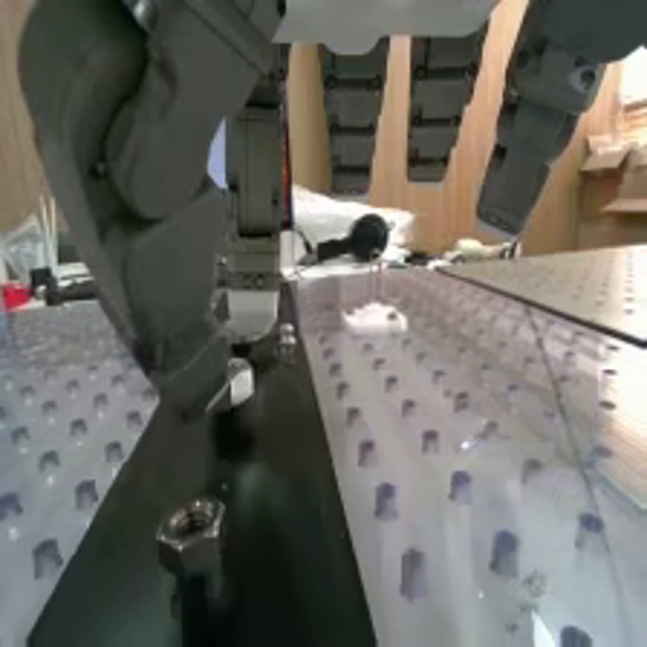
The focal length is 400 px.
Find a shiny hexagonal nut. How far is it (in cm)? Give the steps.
Position in the image: (189, 541)
Edge pixels: (157, 537), (220, 537)
Span in the image = 220 − 157 = 63 px
Physical span ≈ 1.2 cm
Depth = focal length × physical span / span in the image = 400 × 1.2 / 63 = 7.6 cm
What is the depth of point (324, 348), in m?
0.250
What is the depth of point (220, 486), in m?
0.118
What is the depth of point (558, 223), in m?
3.026
